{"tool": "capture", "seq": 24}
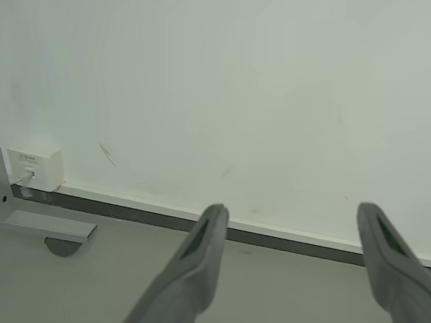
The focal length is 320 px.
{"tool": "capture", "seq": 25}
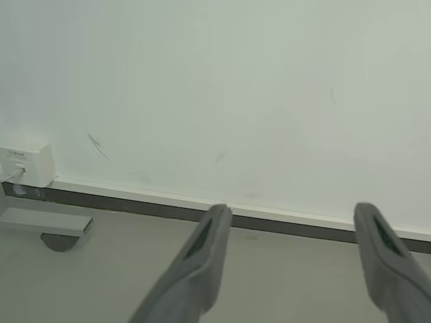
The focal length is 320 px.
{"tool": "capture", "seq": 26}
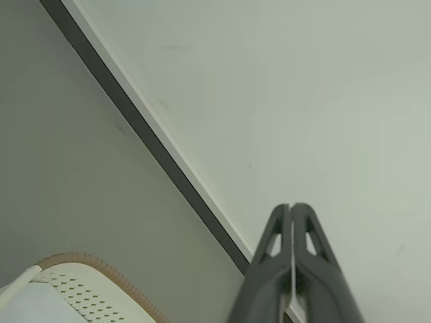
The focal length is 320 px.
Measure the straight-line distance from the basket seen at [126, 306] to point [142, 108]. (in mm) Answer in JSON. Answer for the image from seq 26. {"answer_mm": 413}
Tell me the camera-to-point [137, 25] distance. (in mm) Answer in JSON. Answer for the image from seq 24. {"answer_mm": 630}
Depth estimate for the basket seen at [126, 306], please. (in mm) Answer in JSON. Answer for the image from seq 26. {"answer_mm": 455}
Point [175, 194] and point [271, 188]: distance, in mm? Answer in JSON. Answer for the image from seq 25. {"answer_mm": 227}
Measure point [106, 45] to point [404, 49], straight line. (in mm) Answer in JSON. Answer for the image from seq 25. {"answer_mm": 538}
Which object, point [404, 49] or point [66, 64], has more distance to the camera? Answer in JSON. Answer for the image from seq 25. {"answer": "point [66, 64]"}
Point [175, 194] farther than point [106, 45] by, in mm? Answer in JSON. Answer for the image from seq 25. {"answer_mm": 139}
